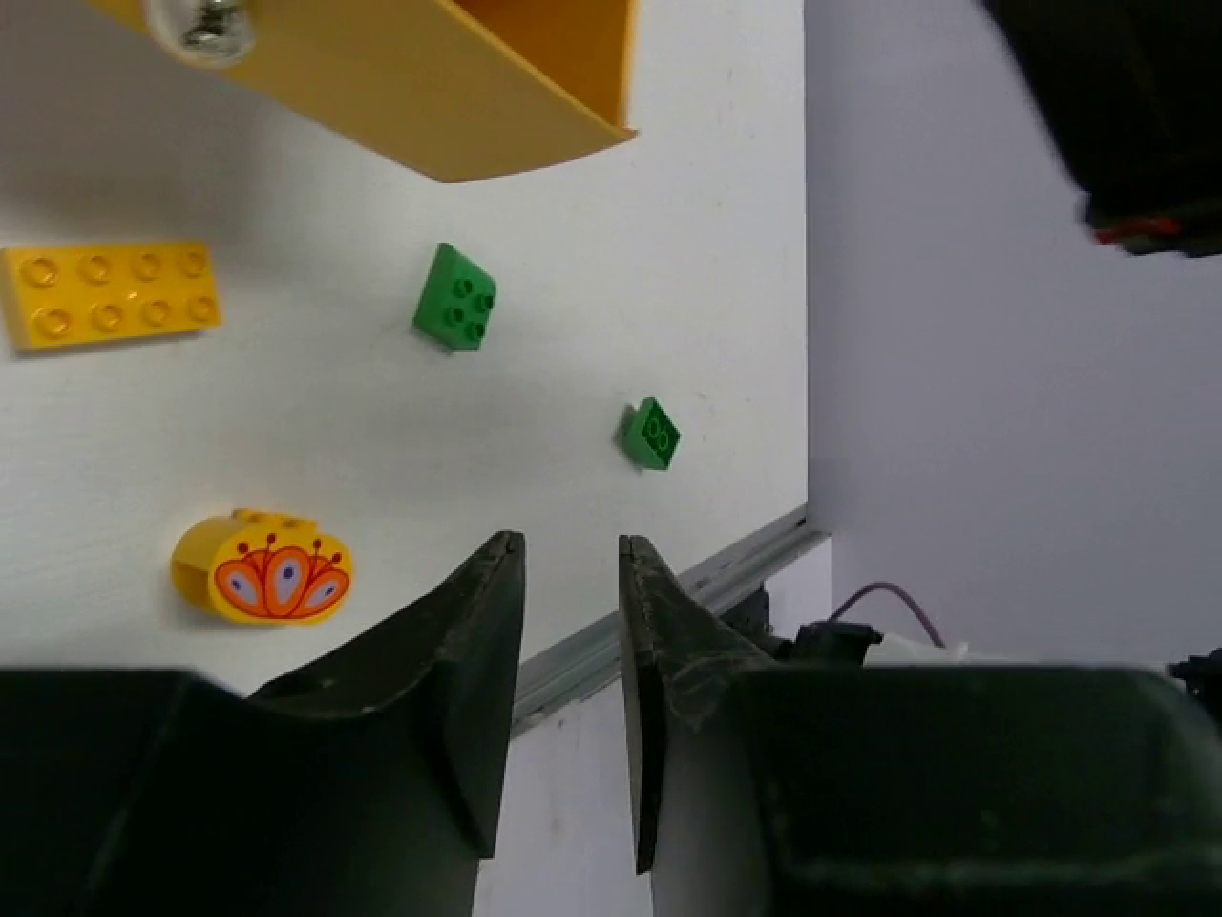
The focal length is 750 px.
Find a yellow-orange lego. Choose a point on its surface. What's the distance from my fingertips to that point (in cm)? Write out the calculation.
Where the fingertips would meet: at (569, 550), depth ≈ 14.9 cm
Yellow-orange lego: at (111, 295), depth ≈ 25.3 cm
Forward = object depth − fingertip depth = 25.3 − 14.9 = 10.4 cm
Right of the fingertips ≈ -16.0 cm
Down from the fingertips ≈ -7.5 cm
Straight-line distance = √(forward² + right² + down²) = √(10.4² + (-16.0)² + (-7.5)²) = 20.5 cm
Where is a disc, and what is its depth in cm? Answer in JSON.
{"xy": [262, 566], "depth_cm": 29.2}
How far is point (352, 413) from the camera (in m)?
0.355
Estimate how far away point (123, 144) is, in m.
0.269
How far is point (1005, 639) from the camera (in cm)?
80.0
